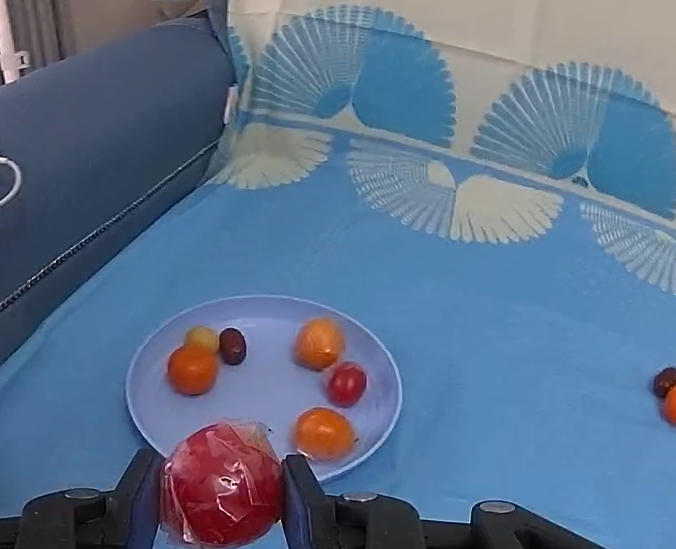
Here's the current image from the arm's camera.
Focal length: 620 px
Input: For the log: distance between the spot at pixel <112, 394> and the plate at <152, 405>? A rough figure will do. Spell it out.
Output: thirty-seven millimetres
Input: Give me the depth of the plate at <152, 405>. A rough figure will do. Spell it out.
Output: four hundred thirty-six millimetres
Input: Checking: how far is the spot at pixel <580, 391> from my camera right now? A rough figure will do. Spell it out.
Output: four hundred ninety-three millimetres
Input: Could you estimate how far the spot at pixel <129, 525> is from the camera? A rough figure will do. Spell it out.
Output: ninety-four millimetres
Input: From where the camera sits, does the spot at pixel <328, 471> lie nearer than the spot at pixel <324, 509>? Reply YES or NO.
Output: NO
